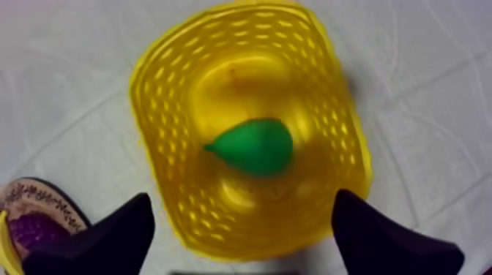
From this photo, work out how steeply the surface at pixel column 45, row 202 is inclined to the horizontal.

Approximately 7°.

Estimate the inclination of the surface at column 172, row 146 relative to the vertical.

Approximately 10°.

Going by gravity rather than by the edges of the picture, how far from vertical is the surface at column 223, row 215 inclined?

Approximately 8°.

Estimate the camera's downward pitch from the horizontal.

Approximately 84°.

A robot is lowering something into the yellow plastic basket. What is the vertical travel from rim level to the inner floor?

Approximately 103 mm.

